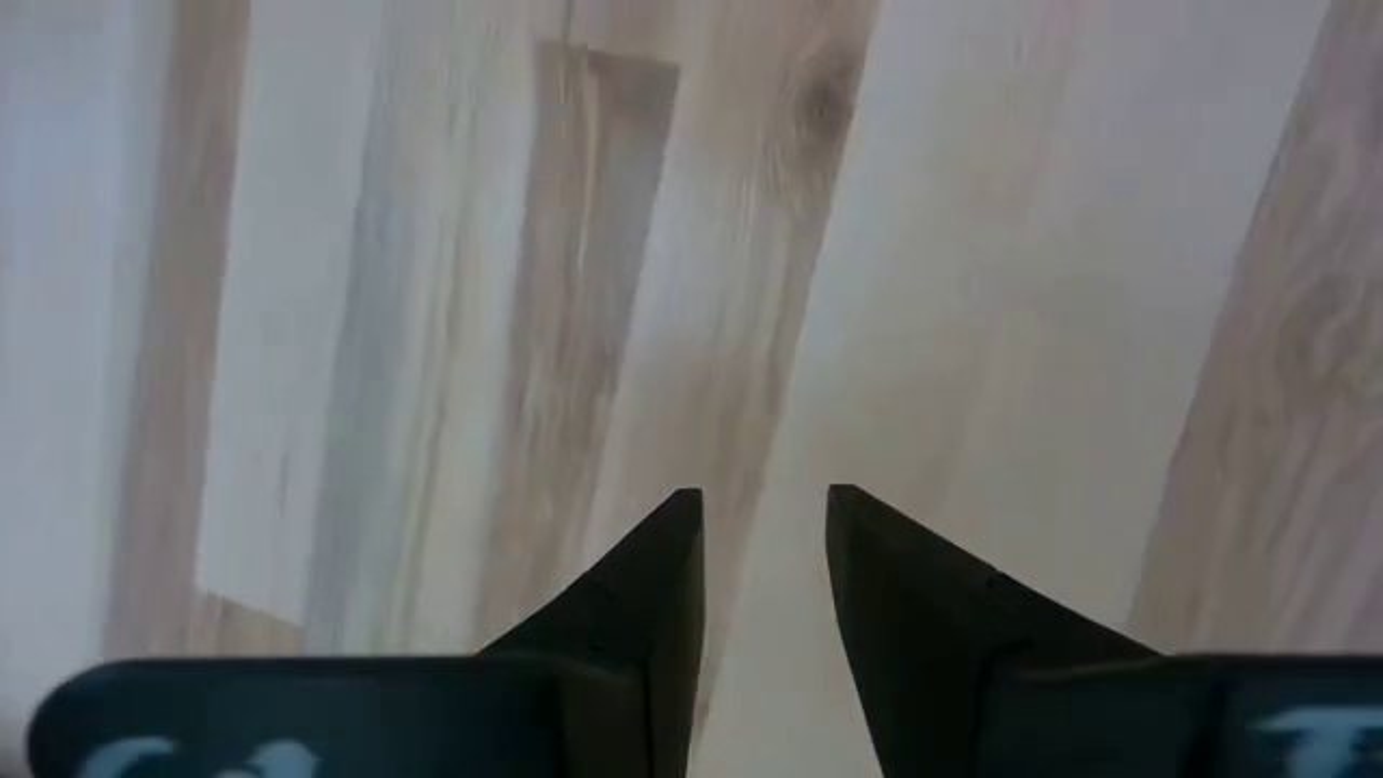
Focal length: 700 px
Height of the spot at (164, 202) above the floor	0.00 meters
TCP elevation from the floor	0.07 meters
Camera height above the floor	0.17 meters
